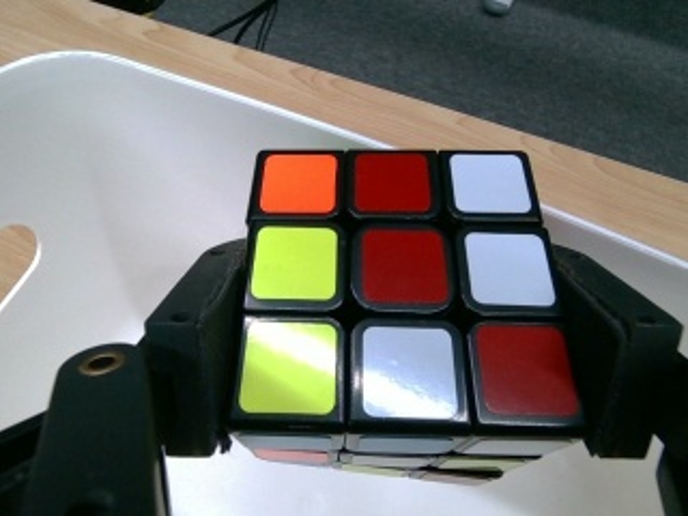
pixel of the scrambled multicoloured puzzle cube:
(403, 284)
